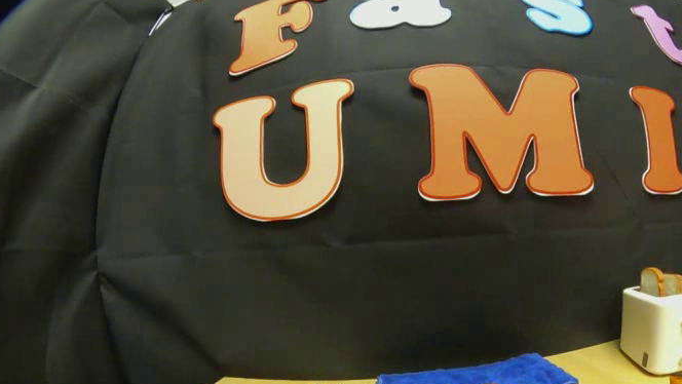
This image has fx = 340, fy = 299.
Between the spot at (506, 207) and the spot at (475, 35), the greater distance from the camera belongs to the spot at (475, 35).
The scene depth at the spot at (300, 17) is 723 mm.
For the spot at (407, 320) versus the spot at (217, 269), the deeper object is the spot at (217, 269).
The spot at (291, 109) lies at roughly 654 mm from the camera.
